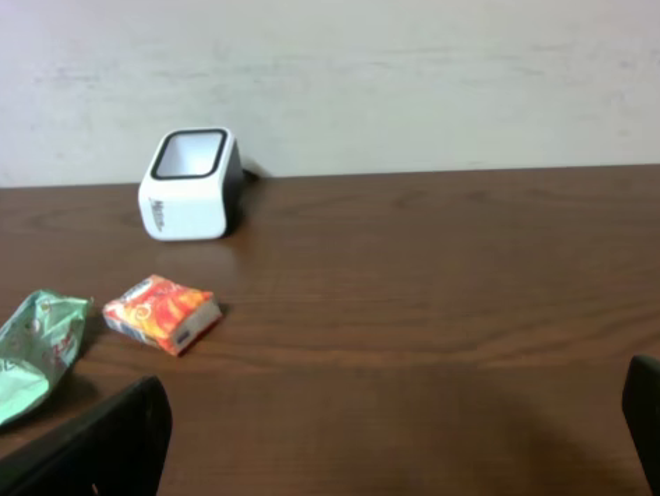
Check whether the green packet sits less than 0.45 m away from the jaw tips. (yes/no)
Yes.
